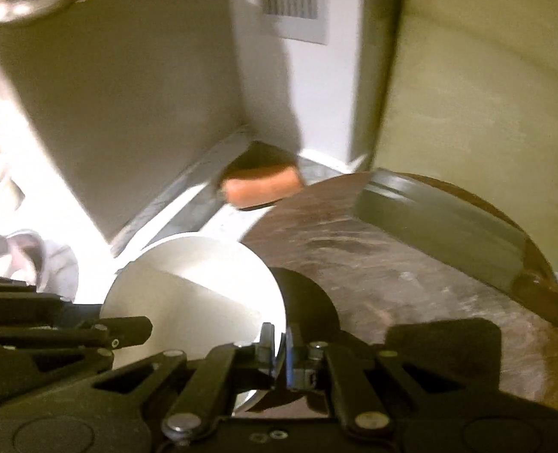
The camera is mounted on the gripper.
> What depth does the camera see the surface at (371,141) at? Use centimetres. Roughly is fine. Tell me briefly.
Close to 39 cm.
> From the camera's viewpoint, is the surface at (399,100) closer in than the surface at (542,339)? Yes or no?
No.
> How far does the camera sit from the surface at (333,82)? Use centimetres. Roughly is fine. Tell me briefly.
About 31 cm.
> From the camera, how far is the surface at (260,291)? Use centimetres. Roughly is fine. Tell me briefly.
About 17 cm from the camera.
